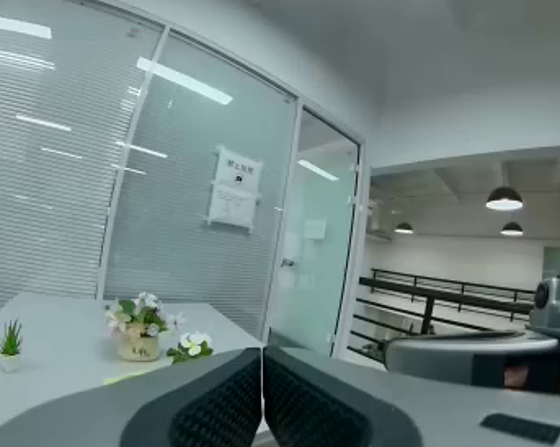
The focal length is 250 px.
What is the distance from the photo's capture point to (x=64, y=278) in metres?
0.925

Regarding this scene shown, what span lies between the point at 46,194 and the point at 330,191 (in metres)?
2.144

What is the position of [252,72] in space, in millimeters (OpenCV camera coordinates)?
(-188, -1109, 1642)

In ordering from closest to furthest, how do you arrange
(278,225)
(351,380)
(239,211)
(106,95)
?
(351,380) → (106,95) → (239,211) → (278,225)

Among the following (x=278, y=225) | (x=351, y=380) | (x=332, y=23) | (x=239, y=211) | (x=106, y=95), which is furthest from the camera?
(x=332, y=23)

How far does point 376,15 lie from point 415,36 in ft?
1.521

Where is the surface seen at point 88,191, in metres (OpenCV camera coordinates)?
(-0.940, -0.166, 1.014)

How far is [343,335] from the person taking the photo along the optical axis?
7.417 ft

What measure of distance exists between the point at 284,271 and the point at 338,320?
2.774 ft

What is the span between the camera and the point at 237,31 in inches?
62.01

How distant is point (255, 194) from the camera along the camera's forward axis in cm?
164.8

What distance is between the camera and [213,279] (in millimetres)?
1453

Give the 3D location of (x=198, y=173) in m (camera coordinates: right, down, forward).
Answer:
(-0.482, -0.300, 1.402)

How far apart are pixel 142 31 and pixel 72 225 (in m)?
1.214

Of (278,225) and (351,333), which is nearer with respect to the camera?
(278,225)

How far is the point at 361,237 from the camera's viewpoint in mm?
2442

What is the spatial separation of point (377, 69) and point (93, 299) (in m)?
3.484

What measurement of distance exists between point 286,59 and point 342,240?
67.79 inches

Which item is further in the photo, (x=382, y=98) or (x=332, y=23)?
(x=382, y=98)

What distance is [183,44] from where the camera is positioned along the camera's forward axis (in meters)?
1.317

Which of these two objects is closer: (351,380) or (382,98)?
(351,380)

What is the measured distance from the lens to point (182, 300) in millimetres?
1324

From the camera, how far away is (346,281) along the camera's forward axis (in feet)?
7.612
